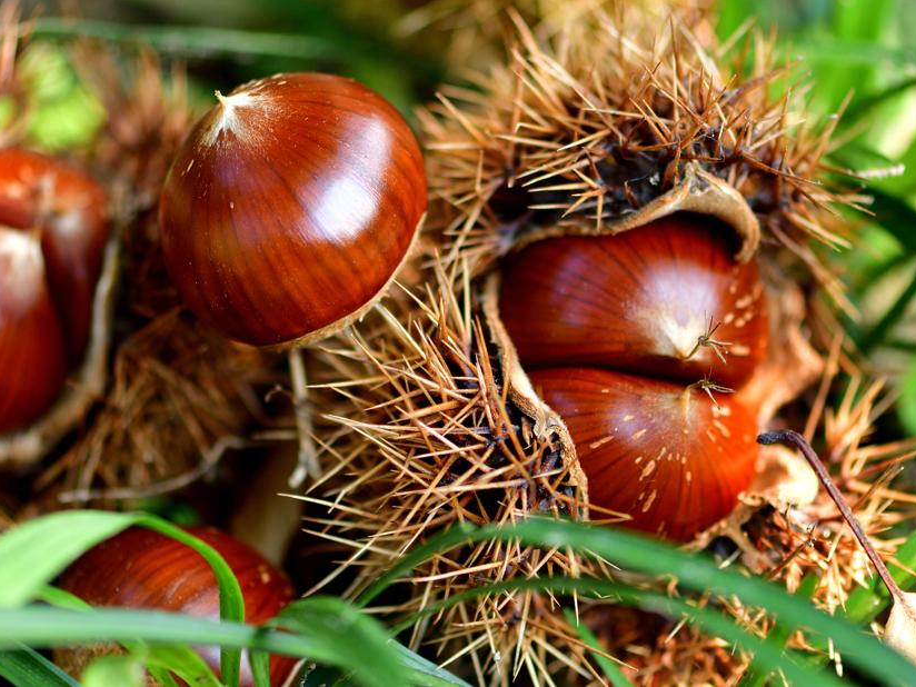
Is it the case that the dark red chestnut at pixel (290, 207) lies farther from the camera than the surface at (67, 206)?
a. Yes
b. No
b.
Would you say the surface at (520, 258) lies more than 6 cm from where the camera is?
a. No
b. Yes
b.
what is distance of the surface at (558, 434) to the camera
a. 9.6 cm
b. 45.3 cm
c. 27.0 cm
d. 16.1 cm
a.
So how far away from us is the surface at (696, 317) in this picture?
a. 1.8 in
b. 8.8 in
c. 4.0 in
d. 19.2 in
c.
